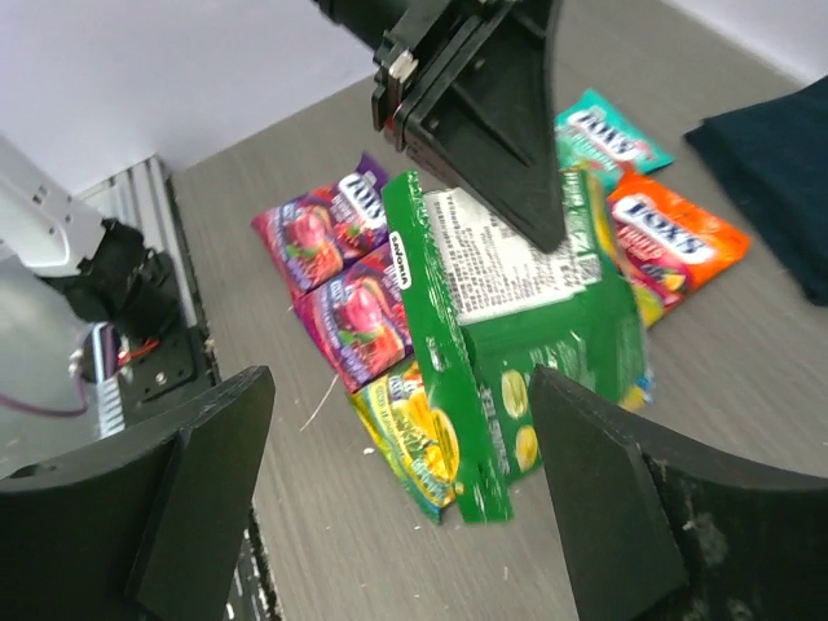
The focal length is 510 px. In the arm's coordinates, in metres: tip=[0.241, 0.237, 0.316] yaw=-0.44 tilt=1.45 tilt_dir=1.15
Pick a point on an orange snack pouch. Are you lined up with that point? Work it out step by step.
Orange snack pouch: pixel (677, 245)
Spot straight below the gripper: (479, 545)
Offset right in the image ≈ 0.202 m
Offset up in the image ≈ 0.238 m
Image right, in the arm's axes = (cos(yaw), sin(yaw)) = (cos(-0.44), sin(-0.44)) = (0.905, -0.426)
Image up, in the arm's axes = (-sin(yaw), cos(yaw)) = (0.426, 0.905)
Move = offset right × image right + offset up × image up = 0.202 × (0.905, -0.426) + 0.238 × (0.426, 0.905) = (0.284, 0.129) m
New position = tip + move = (0.241, 0.237) + (0.284, 0.129) = (0.525, 0.366) m
Distance to move = √(0.284² + 0.129²) = 0.312 m
Lined up (within 0.02 m)? 0.312 ≥ 0.02, so no
